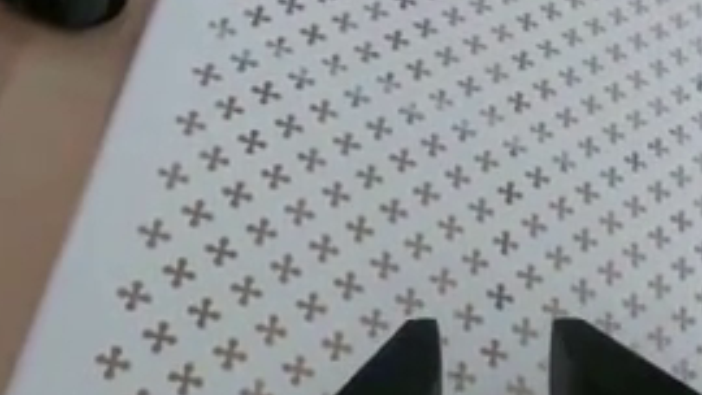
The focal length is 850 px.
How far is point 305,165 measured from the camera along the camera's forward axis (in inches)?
8.84

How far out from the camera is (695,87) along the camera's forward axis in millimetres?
275

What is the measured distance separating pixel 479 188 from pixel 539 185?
1.9cm

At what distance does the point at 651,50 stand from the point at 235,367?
0.571 feet

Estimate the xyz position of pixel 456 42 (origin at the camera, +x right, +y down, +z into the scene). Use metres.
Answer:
(0.032, -0.047, 0.257)

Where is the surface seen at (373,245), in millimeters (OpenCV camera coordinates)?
(6, 12, 219)

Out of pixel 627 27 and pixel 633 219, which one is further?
pixel 627 27

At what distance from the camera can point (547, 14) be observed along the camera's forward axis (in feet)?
0.89

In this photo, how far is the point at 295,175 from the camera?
0.22 m

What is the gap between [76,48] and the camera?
0.40 m

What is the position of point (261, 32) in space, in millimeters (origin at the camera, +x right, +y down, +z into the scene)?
(-24, -46, 240)

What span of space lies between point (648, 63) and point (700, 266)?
7.2cm

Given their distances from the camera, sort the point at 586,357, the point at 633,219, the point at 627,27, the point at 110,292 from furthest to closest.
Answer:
the point at 627,27, the point at 633,219, the point at 110,292, the point at 586,357

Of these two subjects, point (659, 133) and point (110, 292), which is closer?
point (110, 292)

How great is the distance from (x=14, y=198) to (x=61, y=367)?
0.19 metres

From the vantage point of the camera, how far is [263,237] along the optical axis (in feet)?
0.70

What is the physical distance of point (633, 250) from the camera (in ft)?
0.78

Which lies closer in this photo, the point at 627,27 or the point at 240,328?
the point at 240,328

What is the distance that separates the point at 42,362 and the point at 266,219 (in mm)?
61

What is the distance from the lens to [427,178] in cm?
23.3

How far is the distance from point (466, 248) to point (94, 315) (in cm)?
9.4

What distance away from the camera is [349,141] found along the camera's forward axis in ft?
0.76

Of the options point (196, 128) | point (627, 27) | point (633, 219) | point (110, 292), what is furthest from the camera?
point (627, 27)
